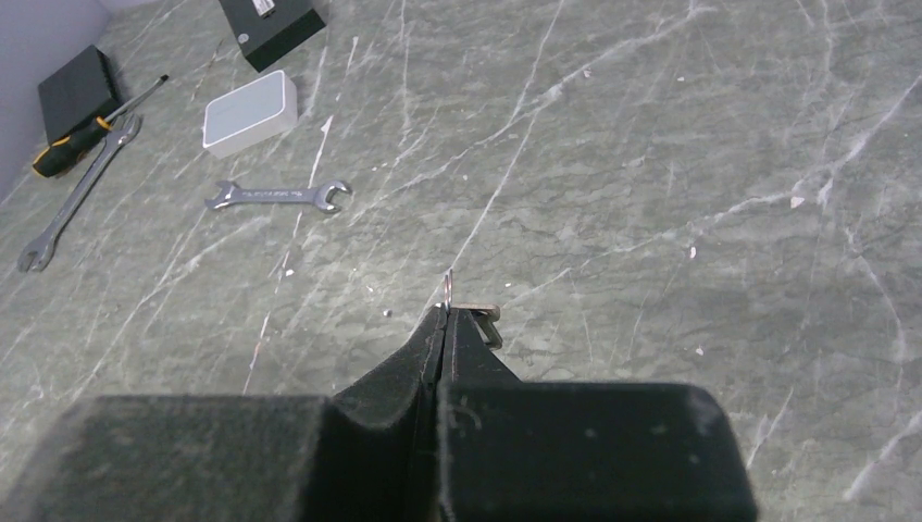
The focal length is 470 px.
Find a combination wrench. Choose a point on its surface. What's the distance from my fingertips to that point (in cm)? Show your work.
Where the fingertips would meet: at (451, 318), depth: about 14.9 cm
Combination wrench: at (36, 255), depth: about 54.9 cm
Forward = object depth - fingertip depth = 54.9 - 14.9 = 40.0 cm
Right of the fingertips: about -50.4 cm
Down from the fingertips: about -2.3 cm
Distance = sqrt(forward^2 + right^2 + down^2) = sqrt(40.0^2 + (-50.4)^2 + (-2.3)^2) = 64.4 cm
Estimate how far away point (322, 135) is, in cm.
48.4
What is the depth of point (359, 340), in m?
0.37
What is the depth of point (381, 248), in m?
0.40
